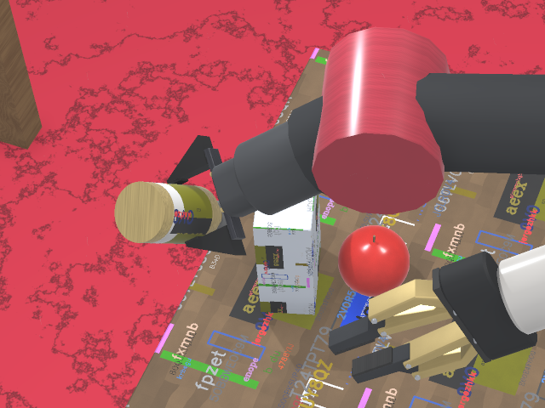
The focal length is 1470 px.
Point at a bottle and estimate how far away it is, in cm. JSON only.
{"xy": [166, 212], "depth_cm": 129.8}
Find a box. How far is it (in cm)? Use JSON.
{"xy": [289, 257], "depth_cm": 154.8}
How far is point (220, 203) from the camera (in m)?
1.318
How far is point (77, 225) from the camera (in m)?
2.742
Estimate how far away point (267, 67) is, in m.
2.961
